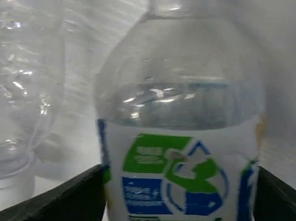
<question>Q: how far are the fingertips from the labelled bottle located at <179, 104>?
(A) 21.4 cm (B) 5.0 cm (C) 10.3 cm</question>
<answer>B</answer>
